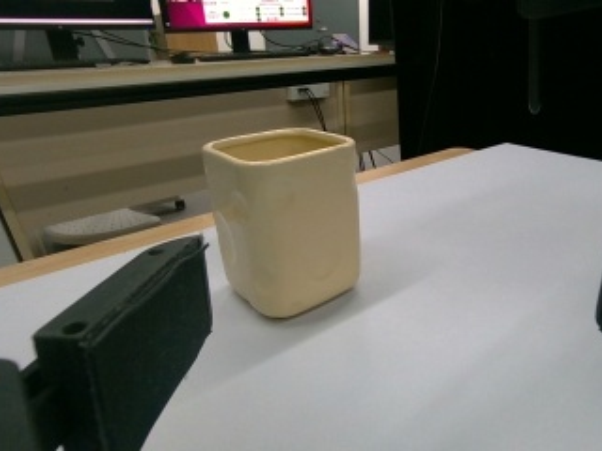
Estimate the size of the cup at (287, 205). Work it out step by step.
Actual size: about 13.4 cm
Opposite edges: (275, 129), (305, 311)
Apparent size = sqrt((305 - 275)^2 + (311 - 129)^2) = 184 px
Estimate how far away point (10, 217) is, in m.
1.13
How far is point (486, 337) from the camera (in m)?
0.25
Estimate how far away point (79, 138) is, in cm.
118.3
